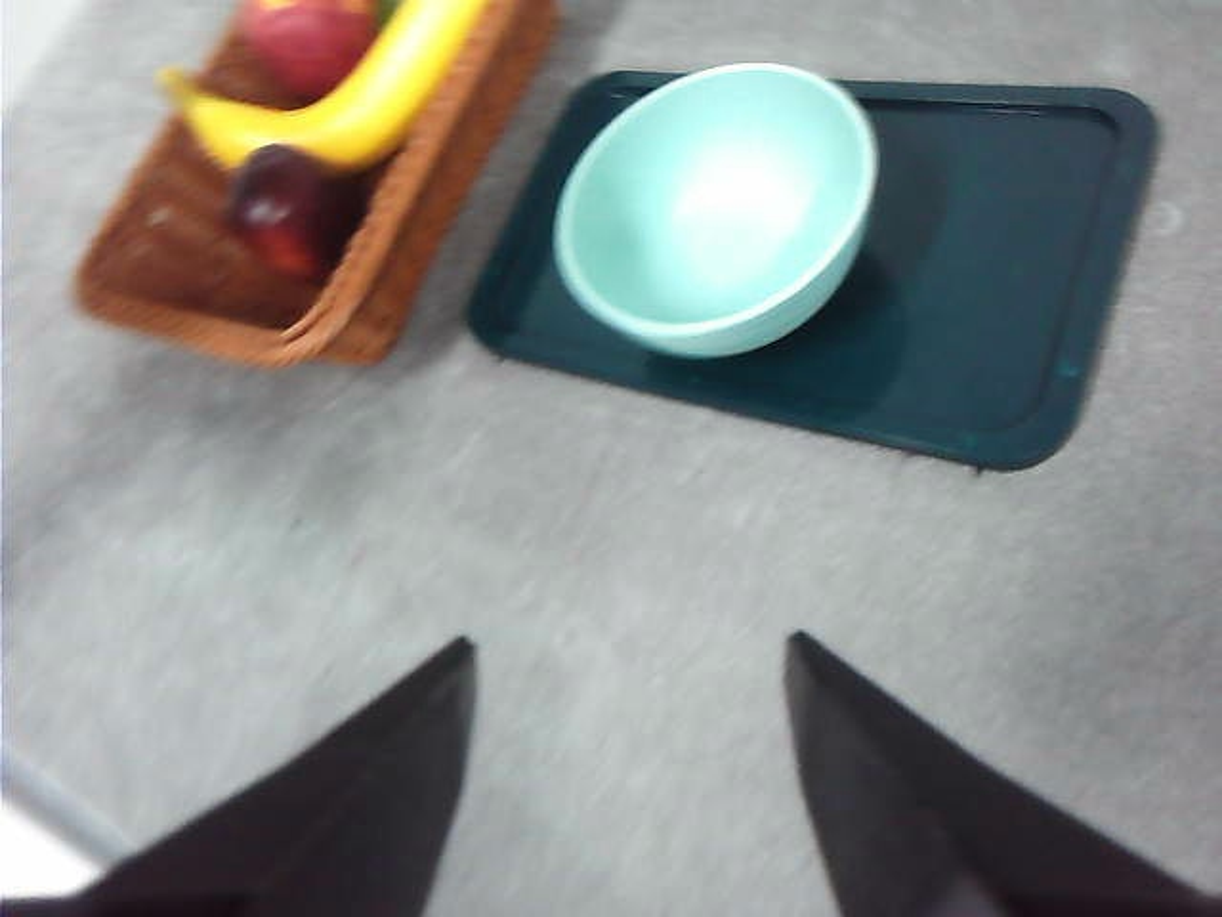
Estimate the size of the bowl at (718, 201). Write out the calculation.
Real size ≈ 12.1 cm
Opposite edges: (647, 347), (787, 66)
Apparent size = √((787 - 647)² + (347 - 66)²) = 314 px
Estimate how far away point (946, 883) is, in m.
0.074
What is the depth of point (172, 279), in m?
0.474
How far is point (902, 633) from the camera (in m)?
0.293
